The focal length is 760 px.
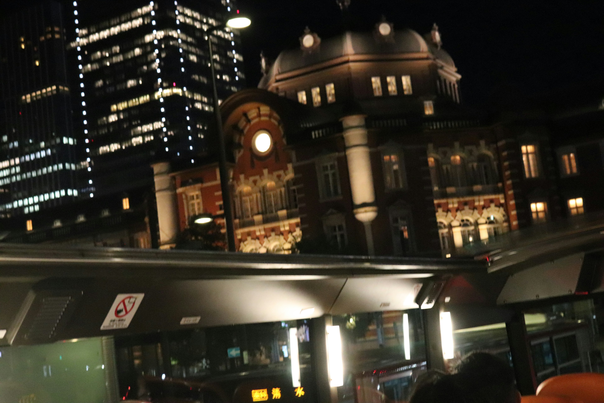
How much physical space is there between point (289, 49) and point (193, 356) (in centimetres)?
4022

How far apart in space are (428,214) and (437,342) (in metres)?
27.8

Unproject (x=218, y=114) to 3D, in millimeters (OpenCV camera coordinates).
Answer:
(-1536, -1606, 13969)

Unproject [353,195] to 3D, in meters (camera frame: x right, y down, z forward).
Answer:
(2.58, -0.30, 37.69)

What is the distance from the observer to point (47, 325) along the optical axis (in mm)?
6074

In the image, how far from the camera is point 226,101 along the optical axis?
40094mm

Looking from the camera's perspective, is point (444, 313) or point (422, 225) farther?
point (422, 225)

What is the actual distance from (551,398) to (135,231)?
39961 millimetres

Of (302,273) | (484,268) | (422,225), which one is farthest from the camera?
(422,225)

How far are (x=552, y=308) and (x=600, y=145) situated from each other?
99.8 ft

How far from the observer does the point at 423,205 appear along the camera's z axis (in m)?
37.9

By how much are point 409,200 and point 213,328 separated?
3011 centimetres

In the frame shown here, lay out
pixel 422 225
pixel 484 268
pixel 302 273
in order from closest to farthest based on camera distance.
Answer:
pixel 302 273 → pixel 484 268 → pixel 422 225

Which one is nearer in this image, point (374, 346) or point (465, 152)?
point (374, 346)

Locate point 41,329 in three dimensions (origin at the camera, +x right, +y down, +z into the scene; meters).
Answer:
(-2.08, 1.02, 6.02)

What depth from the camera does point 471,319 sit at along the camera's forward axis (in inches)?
438

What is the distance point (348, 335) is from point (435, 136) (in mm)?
30681

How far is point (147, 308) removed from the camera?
698 cm

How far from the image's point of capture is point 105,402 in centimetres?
664

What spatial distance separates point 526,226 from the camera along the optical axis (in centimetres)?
3981

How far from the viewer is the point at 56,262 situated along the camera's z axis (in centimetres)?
568

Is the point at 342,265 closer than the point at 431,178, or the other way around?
the point at 342,265

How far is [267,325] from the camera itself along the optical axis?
9078 mm
